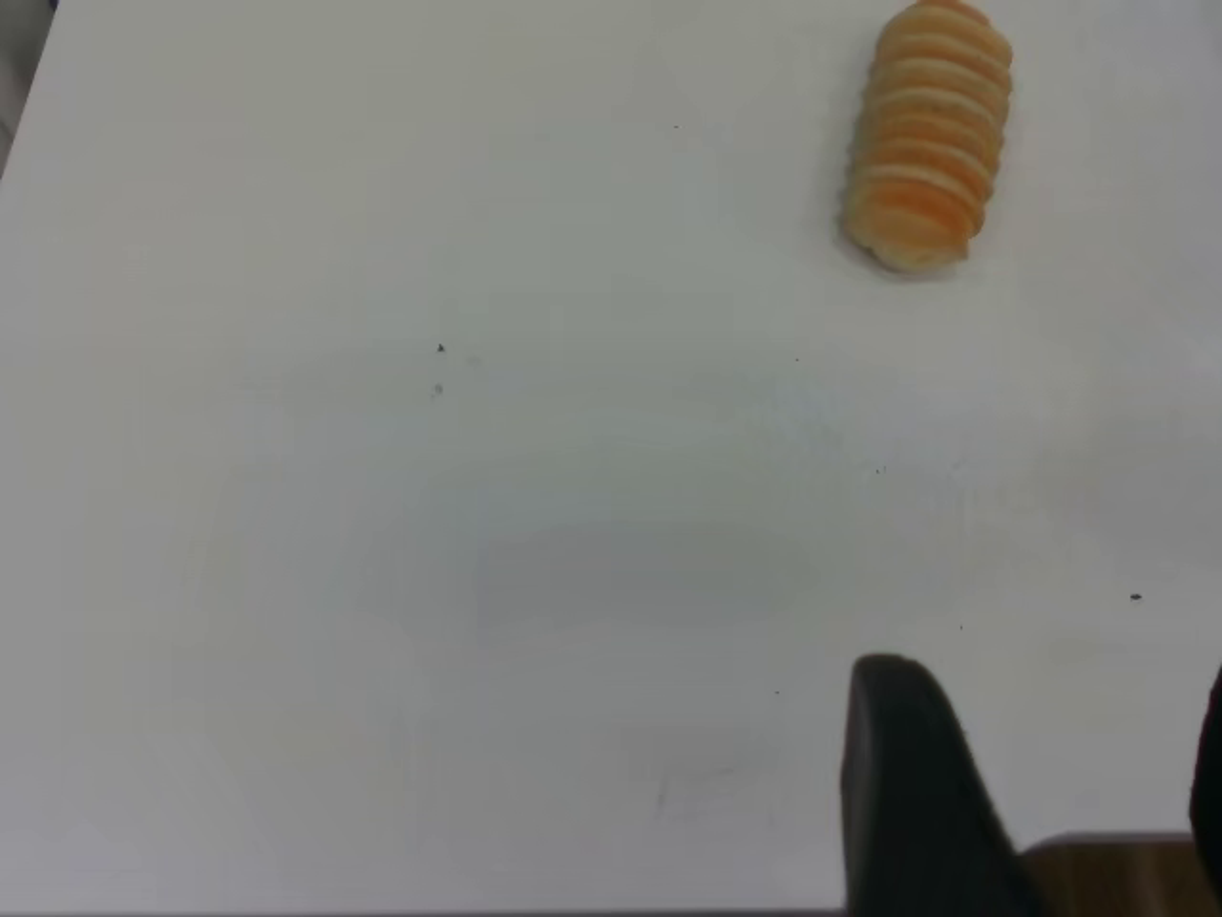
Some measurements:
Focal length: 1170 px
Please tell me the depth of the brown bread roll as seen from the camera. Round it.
0.50 m
